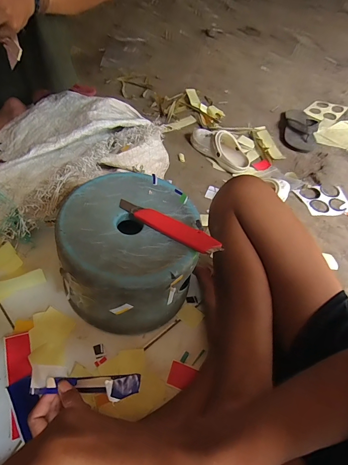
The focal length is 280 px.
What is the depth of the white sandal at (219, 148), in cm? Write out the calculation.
Endpoints: (194, 129), (248, 167)
Real size: about 23.4 cm
Size in pixels = sqrt((248 - 194)^2 + (167 - 129)^2) = 66 px
Depth = focal length * real size / size in pixels = 280 * 23.4 / 66 = 99.3 cm
